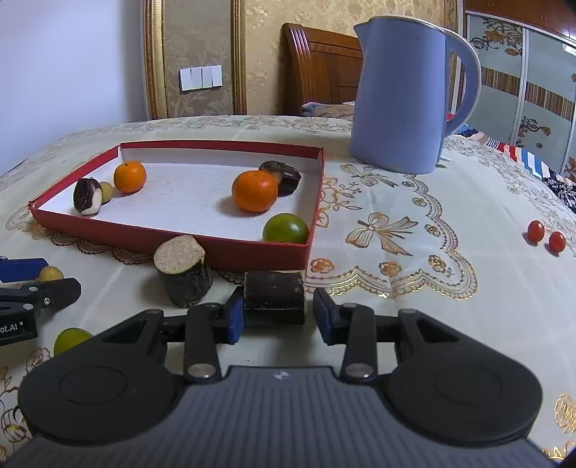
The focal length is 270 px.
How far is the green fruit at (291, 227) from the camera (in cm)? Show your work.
Real size ≈ 3.2 cm
Endpoints: (264, 226), (309, 229)
Size in pixels = sqrt((309 - 264)^2 + (229 - 226)^2) = 45 px
Depth = focal length * real size / size in pixels = 270 * 3.2 / 45 = 19.2 cm
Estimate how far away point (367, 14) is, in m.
1.211
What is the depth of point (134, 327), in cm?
7.6
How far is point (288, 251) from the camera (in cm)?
16.5
